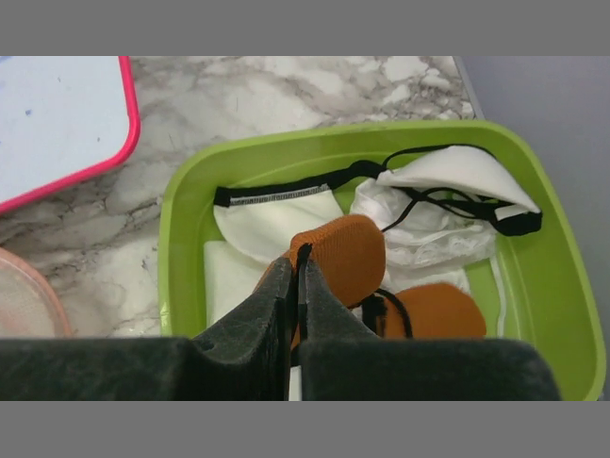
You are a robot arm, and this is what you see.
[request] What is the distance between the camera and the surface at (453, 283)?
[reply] 39.4 cm.
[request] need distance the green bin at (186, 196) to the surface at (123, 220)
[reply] 9.4 cm.
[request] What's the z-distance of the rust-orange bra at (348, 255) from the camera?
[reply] 16.3 cm.
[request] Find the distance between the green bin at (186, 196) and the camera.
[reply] 35.0 cm.
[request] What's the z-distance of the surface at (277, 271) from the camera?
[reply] 12.9 cm.
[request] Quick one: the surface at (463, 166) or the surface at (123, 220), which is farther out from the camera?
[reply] The surface at (123, 220).
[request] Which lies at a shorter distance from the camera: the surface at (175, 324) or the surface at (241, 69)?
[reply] The surface at (175, 324).
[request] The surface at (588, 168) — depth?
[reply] 39.6 cm.
